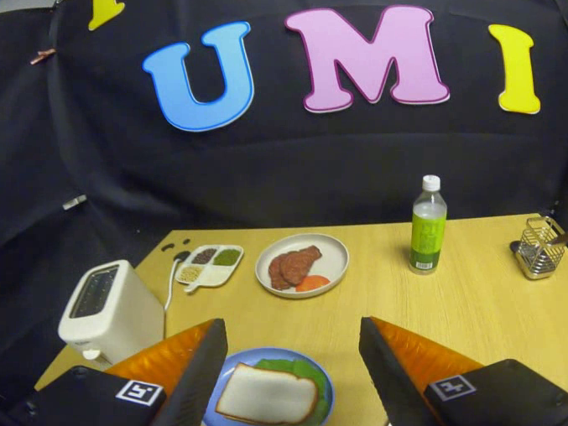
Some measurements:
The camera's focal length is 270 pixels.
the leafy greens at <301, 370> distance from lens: 33 cm
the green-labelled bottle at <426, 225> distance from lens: 43 cm
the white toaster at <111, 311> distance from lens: 32 cm
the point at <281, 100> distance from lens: 61 cm
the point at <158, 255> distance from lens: 78 cm
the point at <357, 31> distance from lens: 48 cm
